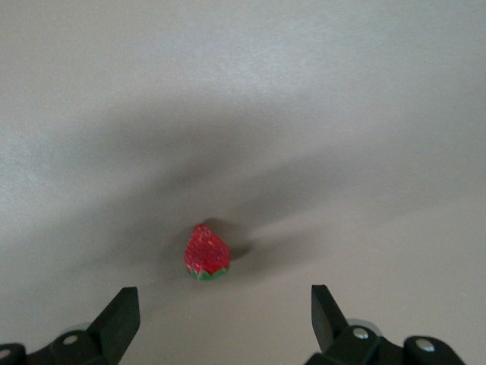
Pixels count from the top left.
| the dimpled red strawberry at x=206, y=258 L-R distance from jaws (meters; use signs: + is right) | -0.014 |
| the dimpled red strawberry at x=206, y=258 depth along approach from the jaw tips (meters) | 0.032 |
| the dimpled red strawberry at x=206, y=258 vert. offset from the tool axis, wrist cam (meters; use signs: + is up) | +0.007 |
